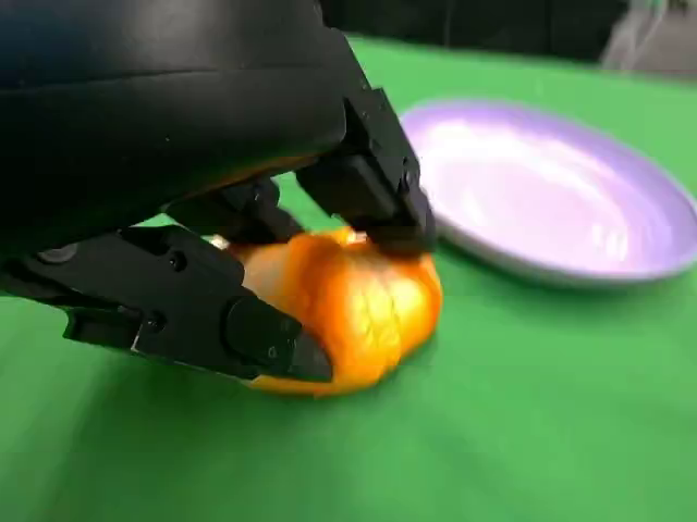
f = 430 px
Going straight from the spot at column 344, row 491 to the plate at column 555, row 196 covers 21.8 cm.
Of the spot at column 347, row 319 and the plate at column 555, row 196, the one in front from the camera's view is the spot at column 347, row 319.
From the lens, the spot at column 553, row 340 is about 18.6 cm away.
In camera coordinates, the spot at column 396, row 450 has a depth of 14.3 cm.
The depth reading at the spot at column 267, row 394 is 15.3 cm.
